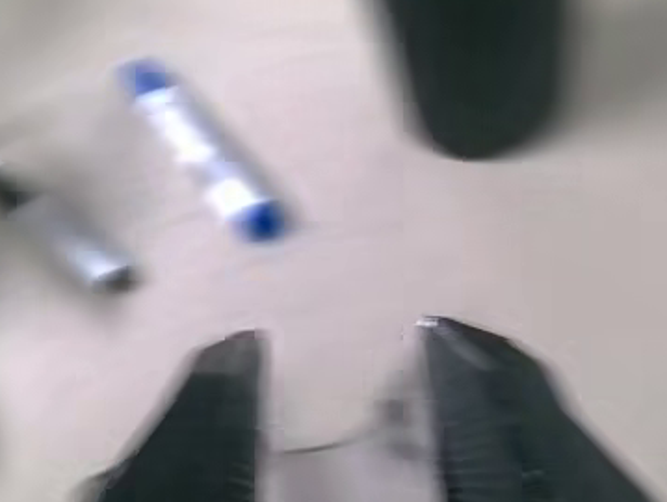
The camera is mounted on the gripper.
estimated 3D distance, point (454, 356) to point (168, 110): 0.273 m
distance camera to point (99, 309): 0.278 m
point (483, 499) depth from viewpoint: 0.072 m
